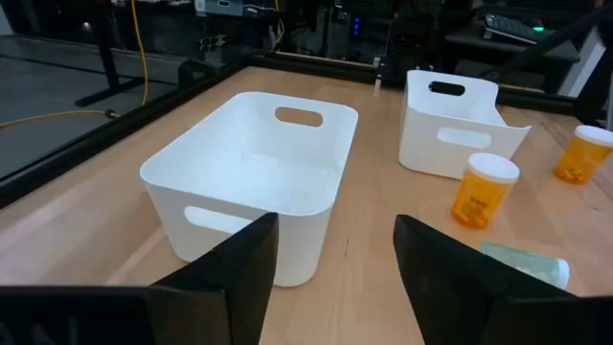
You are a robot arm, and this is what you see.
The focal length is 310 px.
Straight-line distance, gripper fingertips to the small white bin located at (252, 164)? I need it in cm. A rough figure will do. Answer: Around 28 cm.
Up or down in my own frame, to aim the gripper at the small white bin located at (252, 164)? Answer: Down.
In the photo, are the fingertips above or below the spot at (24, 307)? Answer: Above.
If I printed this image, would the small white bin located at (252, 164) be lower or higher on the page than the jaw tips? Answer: Higher.
